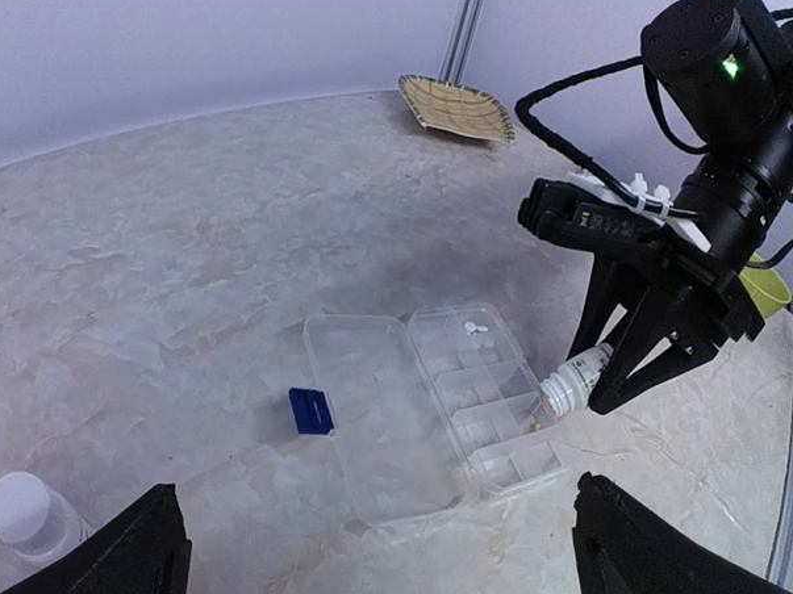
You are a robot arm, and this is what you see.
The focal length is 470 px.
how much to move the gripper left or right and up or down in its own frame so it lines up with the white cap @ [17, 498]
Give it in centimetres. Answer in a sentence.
To center the white cap @ [17, 498] on the tool axis, the gripper moves 12.9 centimetres left and 3.5 centimetres down.

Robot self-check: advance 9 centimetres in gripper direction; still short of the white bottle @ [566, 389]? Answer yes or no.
yes

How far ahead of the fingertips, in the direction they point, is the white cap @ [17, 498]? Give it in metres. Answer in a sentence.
Measured along the approach axis, the fingertips are short of the white cap @ [17, 498] by 0.011 metres.

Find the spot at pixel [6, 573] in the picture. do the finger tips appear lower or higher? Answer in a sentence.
In the picture, the finger tips appear higher than the spot at pixel [6, 573].

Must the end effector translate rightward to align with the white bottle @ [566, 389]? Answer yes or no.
yes

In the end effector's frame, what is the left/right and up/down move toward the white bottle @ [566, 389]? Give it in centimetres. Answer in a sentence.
To line the gripper up with the white bottle @ [566, 389] in its own frame, it should move 10.4 centimetres right and 6.8 centimetres down.

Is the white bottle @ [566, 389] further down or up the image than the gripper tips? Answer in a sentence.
In the image, the white bottle @ [566, 389] appears further up.

